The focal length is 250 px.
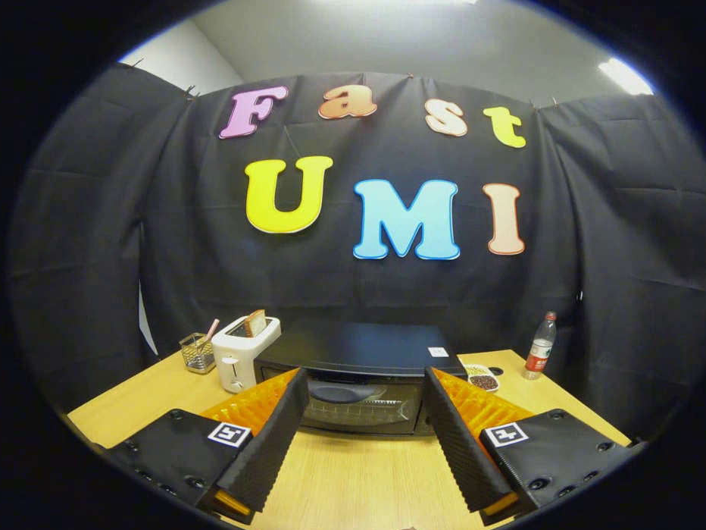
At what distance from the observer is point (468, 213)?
0.866m

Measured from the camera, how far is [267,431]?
7.2 cm

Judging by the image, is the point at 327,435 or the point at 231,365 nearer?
the point at 327,435

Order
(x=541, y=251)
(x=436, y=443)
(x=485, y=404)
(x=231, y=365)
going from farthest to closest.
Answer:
(x=541, y=251) > (x=231, y=365) > (x=436, y=443) > (x=485, y=404)

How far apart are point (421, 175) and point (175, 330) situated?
1.310 m

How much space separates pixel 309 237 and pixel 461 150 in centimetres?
75.2

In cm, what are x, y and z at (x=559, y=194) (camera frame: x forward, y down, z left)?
(77.7, -38.1, -90.3)

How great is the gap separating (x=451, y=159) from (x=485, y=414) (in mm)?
1039

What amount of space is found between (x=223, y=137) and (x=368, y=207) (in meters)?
0.815

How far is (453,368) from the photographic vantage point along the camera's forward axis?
13.40 inches

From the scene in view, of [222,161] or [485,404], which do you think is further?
[222,161]

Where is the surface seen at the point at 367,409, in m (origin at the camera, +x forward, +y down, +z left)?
(0.338, 0.265, -0.019)

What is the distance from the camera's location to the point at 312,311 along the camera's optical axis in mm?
885

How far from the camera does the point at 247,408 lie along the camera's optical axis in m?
0.090

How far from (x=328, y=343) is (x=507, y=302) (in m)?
0.778

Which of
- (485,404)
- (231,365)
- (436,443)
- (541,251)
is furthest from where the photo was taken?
(541,251)

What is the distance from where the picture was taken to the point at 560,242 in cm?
77.5

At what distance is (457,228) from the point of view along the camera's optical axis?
2.845ft

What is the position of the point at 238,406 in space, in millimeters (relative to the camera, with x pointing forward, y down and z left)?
(90, 75, 56)

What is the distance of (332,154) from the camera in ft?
2.939

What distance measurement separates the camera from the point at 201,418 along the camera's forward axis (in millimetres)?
66

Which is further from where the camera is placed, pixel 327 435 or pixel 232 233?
pixel 232 233

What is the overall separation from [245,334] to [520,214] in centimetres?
110.6
